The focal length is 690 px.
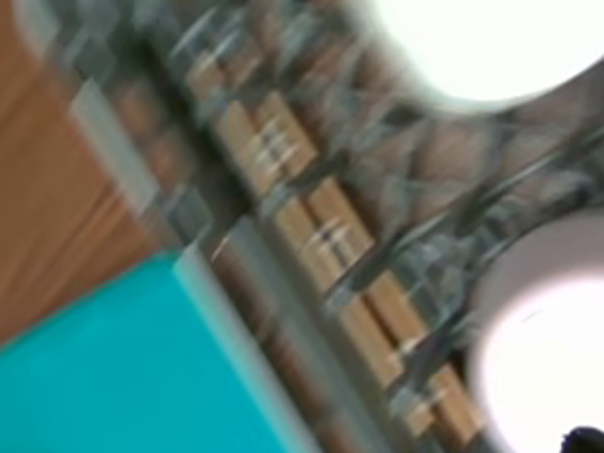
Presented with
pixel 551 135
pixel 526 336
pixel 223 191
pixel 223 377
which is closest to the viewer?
pixel 526 336

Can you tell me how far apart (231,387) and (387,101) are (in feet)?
0.730

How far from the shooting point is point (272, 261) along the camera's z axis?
0.377 metres

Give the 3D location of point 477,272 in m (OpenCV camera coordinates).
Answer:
(0.087, 0.023, 0.363)

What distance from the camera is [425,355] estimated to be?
15.09 inches

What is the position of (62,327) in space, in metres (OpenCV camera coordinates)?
(-0.188, 0.080, 0.528)

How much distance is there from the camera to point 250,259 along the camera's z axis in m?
0.365

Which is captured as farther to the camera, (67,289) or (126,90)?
(67,289)

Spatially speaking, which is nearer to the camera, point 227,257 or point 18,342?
point 227,257

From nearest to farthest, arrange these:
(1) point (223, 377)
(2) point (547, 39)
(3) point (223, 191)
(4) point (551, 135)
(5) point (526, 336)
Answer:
(2) point (547, 39) → (5) point (526, 336) → (4) point (551, 135) → (3) point (223, 191) → (1) point (223, 377)

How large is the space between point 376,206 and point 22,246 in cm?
30.2

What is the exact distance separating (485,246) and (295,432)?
13.1 cm

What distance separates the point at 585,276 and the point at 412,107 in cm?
13.2

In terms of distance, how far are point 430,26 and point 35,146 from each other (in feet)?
1.156

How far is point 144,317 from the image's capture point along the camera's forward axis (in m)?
0.487

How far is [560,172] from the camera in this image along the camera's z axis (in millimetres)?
339

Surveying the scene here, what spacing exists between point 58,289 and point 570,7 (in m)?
0.421

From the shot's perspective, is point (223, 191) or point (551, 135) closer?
point (551, 135)

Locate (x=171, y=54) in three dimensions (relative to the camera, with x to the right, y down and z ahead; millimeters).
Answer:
(-77, -101, 399)

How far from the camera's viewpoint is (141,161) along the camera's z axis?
33.7 centimetres

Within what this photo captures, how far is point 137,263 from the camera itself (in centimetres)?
48.1

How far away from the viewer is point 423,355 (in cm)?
38.4

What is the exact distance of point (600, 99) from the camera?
1.067ft
